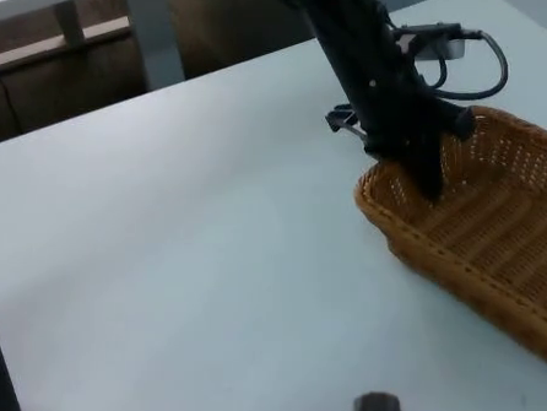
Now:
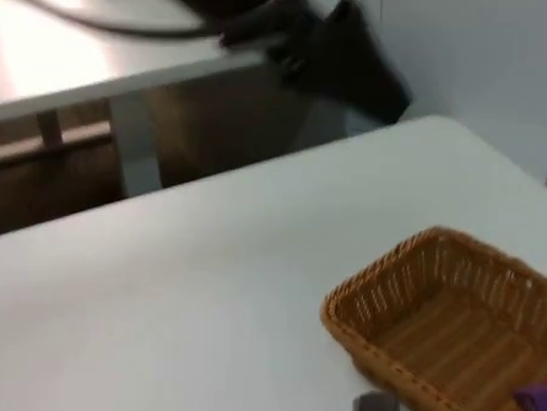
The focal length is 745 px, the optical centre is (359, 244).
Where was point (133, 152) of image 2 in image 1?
[153, 45]
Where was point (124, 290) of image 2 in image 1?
[154, 183]
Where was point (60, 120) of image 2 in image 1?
[80, 16]
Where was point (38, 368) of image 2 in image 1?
[74, 263]
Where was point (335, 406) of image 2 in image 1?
[374, 293]
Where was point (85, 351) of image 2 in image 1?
[119, 245]
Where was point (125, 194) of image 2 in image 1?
[148, 88]
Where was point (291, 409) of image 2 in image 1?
[329, 297]
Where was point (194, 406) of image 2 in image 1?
[232, 297]
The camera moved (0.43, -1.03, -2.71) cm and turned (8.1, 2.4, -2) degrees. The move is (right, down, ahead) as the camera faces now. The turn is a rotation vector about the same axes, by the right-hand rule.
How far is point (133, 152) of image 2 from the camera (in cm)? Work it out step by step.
In image 1: (153, 45)
Lens distortion: small
Corrected for the turn = (153, 45) rotated by (-8.1, -2.4, 2) degrees = (130, 145)
Disparity in y = 145 − 152 = -7 px, too small to triangulate
Estimated depth ≈ 129.7 cm
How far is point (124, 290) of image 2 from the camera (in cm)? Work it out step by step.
In image 1: (154, 183)
Lens distortion: small
Corrected for the turn = (154, 183) rotated by (-8.1, -2.4, 2) degrees = (121, 281)
Disparity in y = 281 − 290 = -9 px, too small to triangulate
Estimated depth ≈ 78.0 cm
